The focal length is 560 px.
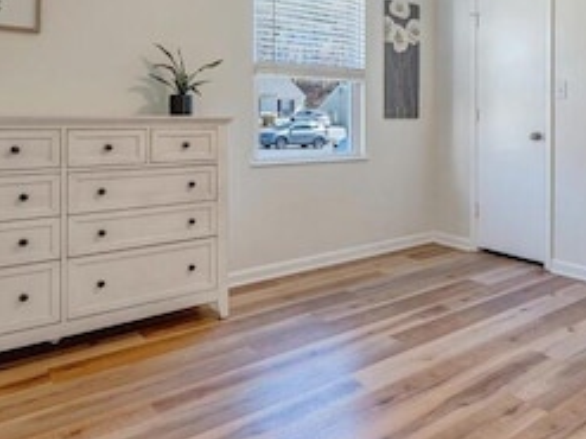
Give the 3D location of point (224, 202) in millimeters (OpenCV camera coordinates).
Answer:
(-315, -113, 3084)

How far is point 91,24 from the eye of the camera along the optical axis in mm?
3061

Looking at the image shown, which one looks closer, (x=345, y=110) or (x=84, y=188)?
(x=84, y=188)

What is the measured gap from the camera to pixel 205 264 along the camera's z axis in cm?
310

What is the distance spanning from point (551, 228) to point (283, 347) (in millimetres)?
1997

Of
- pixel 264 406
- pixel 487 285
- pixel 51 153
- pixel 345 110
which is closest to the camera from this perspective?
pixel 264 406

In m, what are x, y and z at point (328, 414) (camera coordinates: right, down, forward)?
(0.16, 0.66, 2.11)

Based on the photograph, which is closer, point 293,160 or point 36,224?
point 36,224

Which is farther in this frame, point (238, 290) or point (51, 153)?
point (238, 290)

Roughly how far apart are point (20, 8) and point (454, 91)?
288 centimetres

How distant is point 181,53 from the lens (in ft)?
10.9

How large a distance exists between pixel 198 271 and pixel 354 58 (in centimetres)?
190

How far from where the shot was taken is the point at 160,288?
299 centimetres

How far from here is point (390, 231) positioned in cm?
433

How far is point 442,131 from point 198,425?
3.03m

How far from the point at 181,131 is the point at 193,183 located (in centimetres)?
27

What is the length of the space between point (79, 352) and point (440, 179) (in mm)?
2786

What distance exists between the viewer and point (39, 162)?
8.67ft

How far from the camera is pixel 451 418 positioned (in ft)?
6.54

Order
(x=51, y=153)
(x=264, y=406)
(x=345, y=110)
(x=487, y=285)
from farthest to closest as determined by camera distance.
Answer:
(x=345, y=110) → (x=487, y=285) → (x=51, y=153) → (x=264, y=406)

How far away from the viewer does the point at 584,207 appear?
3.31m

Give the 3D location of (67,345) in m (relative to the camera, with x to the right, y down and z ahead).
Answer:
(-0.95, 0.52, 2.94)

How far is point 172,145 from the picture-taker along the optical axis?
2.93m
